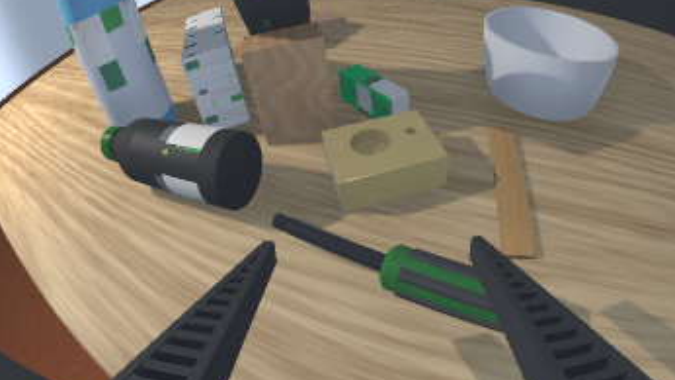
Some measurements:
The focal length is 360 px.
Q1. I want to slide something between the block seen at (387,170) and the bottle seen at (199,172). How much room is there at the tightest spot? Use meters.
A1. About 0.042 m

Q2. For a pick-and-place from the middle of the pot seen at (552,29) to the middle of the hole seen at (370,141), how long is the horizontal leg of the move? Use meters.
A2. About 0.188 m

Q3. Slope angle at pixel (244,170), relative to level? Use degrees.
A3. About 90°

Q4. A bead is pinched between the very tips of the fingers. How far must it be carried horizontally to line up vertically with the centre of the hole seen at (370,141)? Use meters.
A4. About 0.099 m

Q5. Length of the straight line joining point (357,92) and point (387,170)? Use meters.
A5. About 0.101 m

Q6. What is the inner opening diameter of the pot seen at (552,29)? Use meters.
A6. About 0.117 m

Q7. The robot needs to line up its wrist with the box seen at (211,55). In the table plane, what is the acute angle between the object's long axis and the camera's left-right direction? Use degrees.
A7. About 70°

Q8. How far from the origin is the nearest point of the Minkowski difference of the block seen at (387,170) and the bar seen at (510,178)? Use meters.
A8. About 0.033 m

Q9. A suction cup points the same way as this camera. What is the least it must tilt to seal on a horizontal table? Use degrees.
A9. About 44°

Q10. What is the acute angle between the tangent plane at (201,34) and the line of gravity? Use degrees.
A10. About 90°

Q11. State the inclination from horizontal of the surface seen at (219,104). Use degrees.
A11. About 90°

